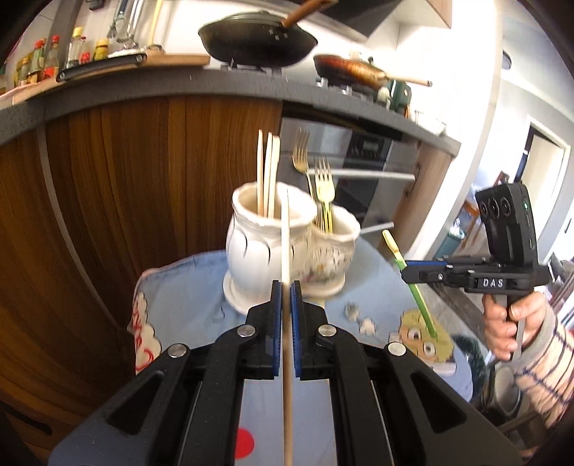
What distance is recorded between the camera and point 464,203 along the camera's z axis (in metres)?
1.610

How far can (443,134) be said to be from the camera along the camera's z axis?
87.4 centimetres

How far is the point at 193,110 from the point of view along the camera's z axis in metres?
0.311

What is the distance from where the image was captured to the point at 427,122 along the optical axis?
2.620 ft

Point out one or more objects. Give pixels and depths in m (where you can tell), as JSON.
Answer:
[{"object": "wooden chopstick", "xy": [285, 251]}, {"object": "white ceramic holder", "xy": [258, 251], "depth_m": 0.205}, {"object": "tabletop", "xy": [201, 287], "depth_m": 0.286}]

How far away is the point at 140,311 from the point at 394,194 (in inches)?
33.46

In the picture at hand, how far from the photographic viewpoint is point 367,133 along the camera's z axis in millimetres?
531

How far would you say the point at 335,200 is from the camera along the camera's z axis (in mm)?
627

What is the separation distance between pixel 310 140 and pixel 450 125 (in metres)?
0.982

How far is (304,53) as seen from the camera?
0.494 meters

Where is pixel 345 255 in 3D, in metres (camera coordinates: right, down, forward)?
(0.075, 0.025, 0.266)

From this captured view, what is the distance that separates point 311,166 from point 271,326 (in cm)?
47.7

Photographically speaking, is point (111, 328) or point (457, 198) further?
point (457, 198)

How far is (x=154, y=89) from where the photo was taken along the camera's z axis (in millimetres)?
235

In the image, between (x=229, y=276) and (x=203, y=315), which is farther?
(x=229, y=276)

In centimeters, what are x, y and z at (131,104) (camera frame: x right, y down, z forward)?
(-24.7, -21.2, 24.6)

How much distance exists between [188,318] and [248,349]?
20.9 cm
